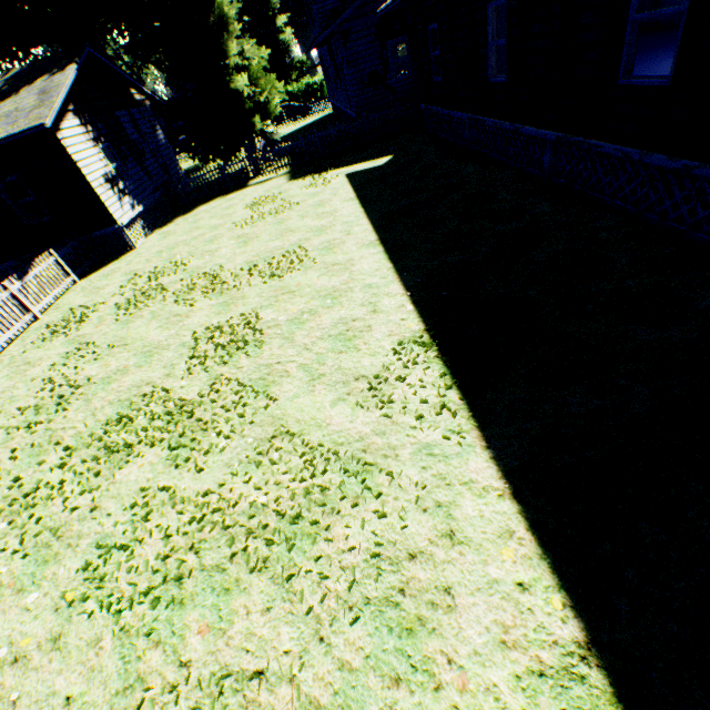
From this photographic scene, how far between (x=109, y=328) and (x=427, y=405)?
8624 mm

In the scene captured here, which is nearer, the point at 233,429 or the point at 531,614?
the point at 531,614

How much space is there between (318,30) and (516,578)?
33248 millimetres

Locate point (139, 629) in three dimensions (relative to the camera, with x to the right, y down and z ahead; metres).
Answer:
(-2.04, 2.60, 3.36)

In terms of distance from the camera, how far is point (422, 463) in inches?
153

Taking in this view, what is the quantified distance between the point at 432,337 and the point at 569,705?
4.01 meters

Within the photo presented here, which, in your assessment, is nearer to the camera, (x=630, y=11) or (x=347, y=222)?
(x=630, y=11)

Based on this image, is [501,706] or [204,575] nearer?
[501,706]

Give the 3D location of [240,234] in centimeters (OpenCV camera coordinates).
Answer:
(-394, -413, 1217)

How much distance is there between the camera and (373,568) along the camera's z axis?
127 inches

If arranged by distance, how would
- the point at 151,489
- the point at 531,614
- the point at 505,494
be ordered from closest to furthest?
the point at 531,614, the point at 505,494, the point at 151,489

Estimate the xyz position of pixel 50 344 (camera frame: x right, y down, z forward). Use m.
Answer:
(-8.01, -0.28, 9.34)

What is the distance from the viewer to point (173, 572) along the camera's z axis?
3703mm

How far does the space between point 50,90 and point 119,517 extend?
15.4 metres

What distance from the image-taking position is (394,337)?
18.6 feet

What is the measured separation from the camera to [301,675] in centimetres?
279

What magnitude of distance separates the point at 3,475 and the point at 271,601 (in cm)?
547

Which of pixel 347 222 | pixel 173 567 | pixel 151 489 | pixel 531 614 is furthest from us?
pixel 347 222

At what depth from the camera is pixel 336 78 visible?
22953mm

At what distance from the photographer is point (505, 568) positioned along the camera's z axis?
2955 millimetres

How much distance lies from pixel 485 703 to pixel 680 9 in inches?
315

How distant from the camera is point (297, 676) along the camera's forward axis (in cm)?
279

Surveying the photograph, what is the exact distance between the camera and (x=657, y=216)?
6.04 m
